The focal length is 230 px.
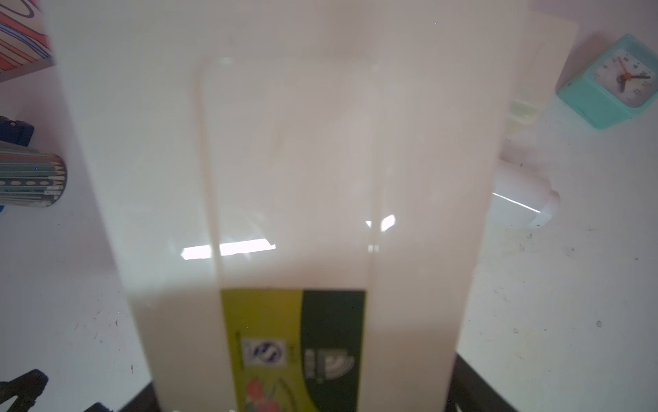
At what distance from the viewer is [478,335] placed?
0.853 ft

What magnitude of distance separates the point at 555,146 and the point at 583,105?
0.137ft

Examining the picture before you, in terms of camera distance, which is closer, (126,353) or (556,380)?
(556,380)

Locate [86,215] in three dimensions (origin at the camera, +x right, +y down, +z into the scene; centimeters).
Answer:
(-35.9, 1.5, 35.4)

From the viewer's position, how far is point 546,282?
0.254 meters

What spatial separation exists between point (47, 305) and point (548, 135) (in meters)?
0.721

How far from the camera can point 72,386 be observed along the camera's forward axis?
33.3cm

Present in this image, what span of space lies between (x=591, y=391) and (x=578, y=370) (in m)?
0.021

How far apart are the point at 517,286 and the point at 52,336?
2.094ft

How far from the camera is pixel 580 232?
253 millimetres

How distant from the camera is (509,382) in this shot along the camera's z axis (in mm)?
252

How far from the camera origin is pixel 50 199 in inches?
14.42

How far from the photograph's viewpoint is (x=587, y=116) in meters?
0.249

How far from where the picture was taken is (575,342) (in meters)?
0.246

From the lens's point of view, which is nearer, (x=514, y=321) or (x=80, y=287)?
(x=514, y=321)

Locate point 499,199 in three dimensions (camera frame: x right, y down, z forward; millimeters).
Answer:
(186, -5, 239)
